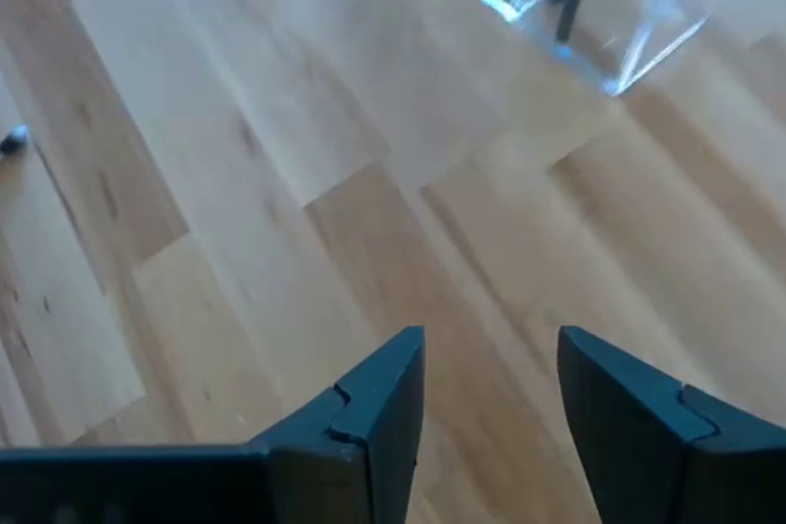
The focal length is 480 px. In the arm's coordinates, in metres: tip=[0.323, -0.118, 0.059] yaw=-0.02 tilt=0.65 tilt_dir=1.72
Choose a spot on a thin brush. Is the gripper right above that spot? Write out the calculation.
Thin brush: pixel (13, 143)
Spot straight below the gripper: (508, 367)
Gap right in the picture ≈ -0.217 m
Gap up in the picture ≈ 0.098 m
Picture right, in the arm's axes = (cos(yaw), sin(yaw)) = (cos(-0.02), sin(-0.02)) = (1.000, -0.020)
Picture up, in the arm's axes = (-sin(yaw), cos(yaw)) = (0.020, 1.000)
Move = gap right · picture right + gap up · picture up = -0.217 · (1.000, -0.020) + 0.098 · (0.020, 1.000) = (-0.215, 0.102) m
Target = tip + move = (0.323, -0.118) + (-0.215, 0.102) = (0.108, -0.016) m
Length of the move = √((-0.215)² + 0.102²) = 0.238 m
Lined up (within 0.02 m)? 0.238 ≥ 0.02, so no
